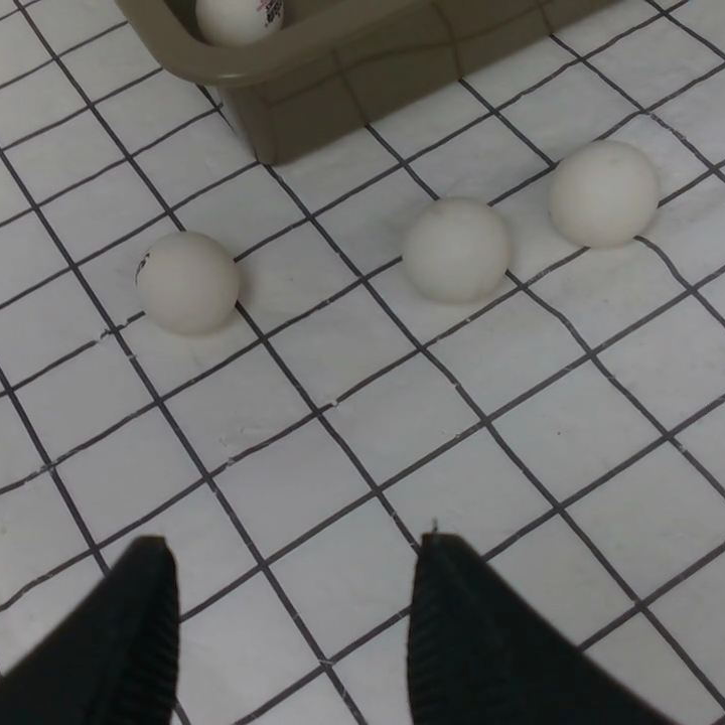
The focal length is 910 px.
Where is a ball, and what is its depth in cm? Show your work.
Pixel: (606, 192)
Opposite edges: (604, 141), (604, 248)
Apparent size = 248 - 141 = 107 px
Physical size ≈ 4.0 cm
Depth = focal length * physical size / apparent size = 910 * 4.0 / 107 = 34.0 cm
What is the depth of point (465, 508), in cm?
31.8
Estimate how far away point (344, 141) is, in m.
0.401
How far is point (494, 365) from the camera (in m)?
0.342
